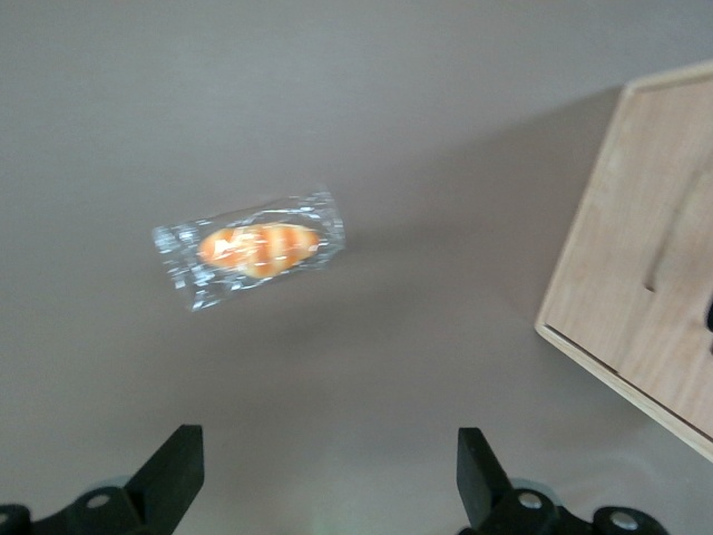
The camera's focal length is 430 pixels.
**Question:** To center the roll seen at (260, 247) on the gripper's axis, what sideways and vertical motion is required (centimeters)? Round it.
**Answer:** In gripper coordinates, pointing the fingers straight at the roll seen at (260, 247) calls for a shift of 9 cm to the left and 3 cm up.

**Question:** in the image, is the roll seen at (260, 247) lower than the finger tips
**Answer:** No.

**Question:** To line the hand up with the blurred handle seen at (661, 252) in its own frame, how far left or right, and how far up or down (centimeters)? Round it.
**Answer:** You'd move 31 cm to the right and 3 cm up.

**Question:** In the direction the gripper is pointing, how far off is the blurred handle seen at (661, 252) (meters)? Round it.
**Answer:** Approximately 0.26 m.

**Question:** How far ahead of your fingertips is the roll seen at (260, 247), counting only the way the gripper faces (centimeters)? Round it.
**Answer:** Something like 30 cm.

